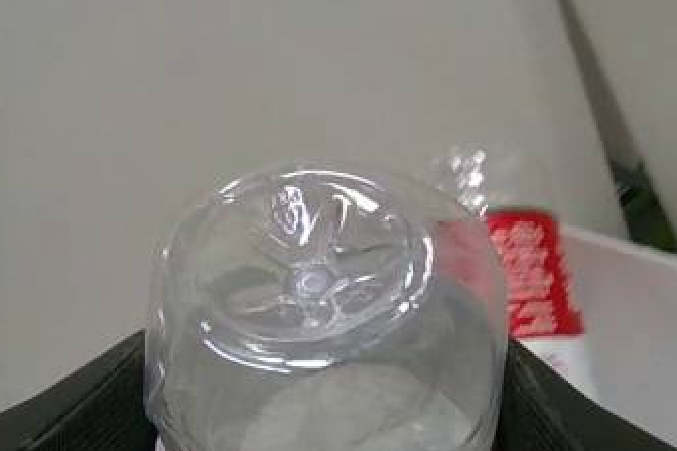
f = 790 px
Question: What's the depth to the black bottle?
Answer: roughly 11.4 cm

